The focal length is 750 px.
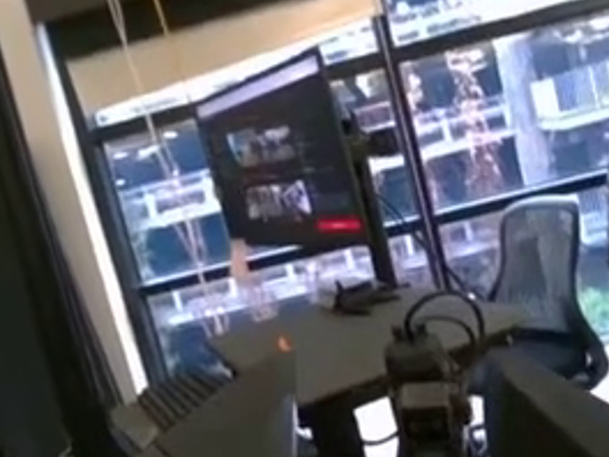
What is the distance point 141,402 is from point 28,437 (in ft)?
7.025

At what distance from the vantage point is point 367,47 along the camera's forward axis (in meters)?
3.741

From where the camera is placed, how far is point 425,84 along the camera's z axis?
150.97 inches

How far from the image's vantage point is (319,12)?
3713 mm

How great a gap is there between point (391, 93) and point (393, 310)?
94.20 inches

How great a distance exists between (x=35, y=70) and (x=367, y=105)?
5.369 feet

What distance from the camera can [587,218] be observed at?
3802 mm

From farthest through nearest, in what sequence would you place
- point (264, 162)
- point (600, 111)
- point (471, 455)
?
point (600, 111) → point (264, 162) → point (471, 455)

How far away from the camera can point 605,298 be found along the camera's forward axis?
370.0 centimetres

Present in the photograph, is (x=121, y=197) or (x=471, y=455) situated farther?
(x=121, y=197)

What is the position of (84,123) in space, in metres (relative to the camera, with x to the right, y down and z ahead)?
(-1.129, -0.538, 3.926)

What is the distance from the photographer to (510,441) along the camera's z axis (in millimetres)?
93

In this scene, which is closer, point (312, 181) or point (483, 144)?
point (312, 181)

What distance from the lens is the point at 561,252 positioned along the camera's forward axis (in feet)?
9.492

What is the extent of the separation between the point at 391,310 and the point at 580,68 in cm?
271.5

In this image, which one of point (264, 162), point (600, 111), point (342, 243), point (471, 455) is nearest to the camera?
point (471, 455)

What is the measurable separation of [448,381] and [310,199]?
720mm

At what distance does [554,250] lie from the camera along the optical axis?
2925 millimetres

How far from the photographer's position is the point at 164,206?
3979mm

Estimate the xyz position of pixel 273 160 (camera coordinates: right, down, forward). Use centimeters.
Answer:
(-5.6, -12.6, 141.6)

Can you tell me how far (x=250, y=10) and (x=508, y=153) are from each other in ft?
4.871

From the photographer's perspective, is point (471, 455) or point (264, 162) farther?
point (264, 162)

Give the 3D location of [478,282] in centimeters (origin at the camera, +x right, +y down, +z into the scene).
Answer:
(92.0, 28.6, 393.0)
